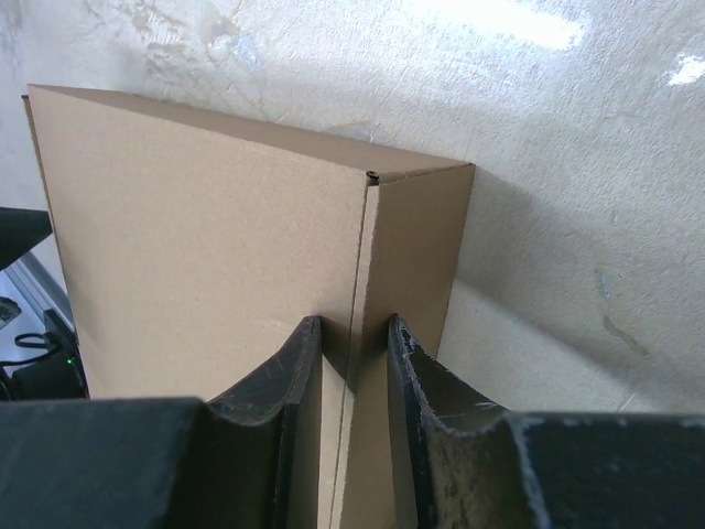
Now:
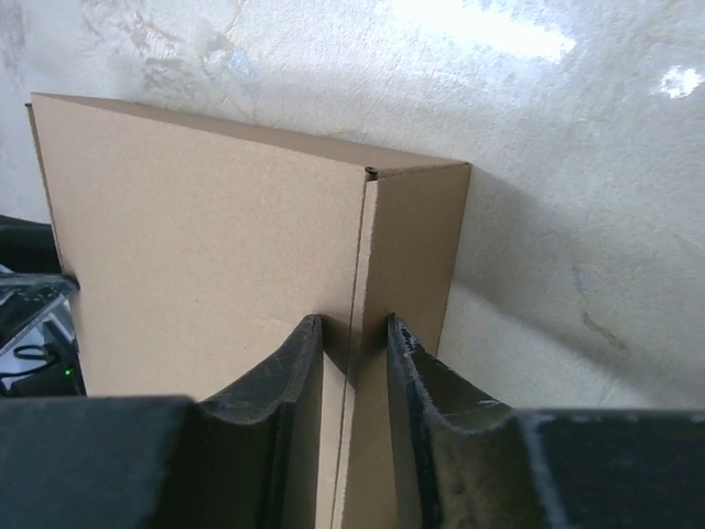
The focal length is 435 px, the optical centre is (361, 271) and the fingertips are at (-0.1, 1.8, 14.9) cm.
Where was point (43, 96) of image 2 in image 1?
[39, 88]
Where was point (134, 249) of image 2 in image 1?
[137, 245]
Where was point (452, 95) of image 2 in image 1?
[471, 86]
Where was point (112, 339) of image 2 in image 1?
[114, 335]
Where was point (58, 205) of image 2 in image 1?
[56, 198]
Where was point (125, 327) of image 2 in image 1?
[126, 324]
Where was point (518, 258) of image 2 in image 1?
[536, 259]
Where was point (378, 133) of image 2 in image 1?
[391, 126]
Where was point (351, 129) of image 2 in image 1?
[363, 120]
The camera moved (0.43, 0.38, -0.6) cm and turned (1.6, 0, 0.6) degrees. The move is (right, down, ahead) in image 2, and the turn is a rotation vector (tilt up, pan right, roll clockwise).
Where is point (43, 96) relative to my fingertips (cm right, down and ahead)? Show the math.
In image 1: (39, 88)
Lens distortion: small
Corrected for the turn = (39, 88) rotated by (-1.6, 0, -0.6) degrees = (41, 105)
Parallax in y = 105 - 96 = 9 px, too small to triangulate
Estimated depth ~ 23.5 cm
Right of the camera ~ -17.5 cm
Down from the camera ~ -9.6 cm
From the fingertips = (right, down, depth) - fingertips = (-17.5, -9.6, 23.5) - (-0.1, 1.8, 14.9) = (-17.4, -11.4, 8.6) cm
Between the fingers? no
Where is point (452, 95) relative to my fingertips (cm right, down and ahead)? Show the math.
In image 1: (471, 86)
Lens distortion: small
Corrected for the turn = (471, 86) rotated by (-1.6, 0, -0.6) degrees = (468, 99)
Parallax in x = 468 - 452 = 16 px
Pixels from centre = 468 - 361 = 107 px
Depth = (focal length * move right - pixels from centre * move ahead) / parallax = (435 * 0.43 - 107 * (-0.6)) / 16 = (187.05 - (-64.2)) / 16 = 251.25 / 16 = 15.7 cm
Right of the camera = (x - centre x) * depth / focal length = (452 - 361) * 15.7 / 435 = 3.3 cm
Down from the camera = (y - centre y) * depth / focal length = (95 - 271) * 15.7 / 435 = -6.4 cm
From the fingertips = (right, down, depth) - fingertips = (3.3, -6.4, 15.7) - (-0.1, 1.8, 14.9) = (3.4, -8.2, 0.8) cm
Between the fingers? no
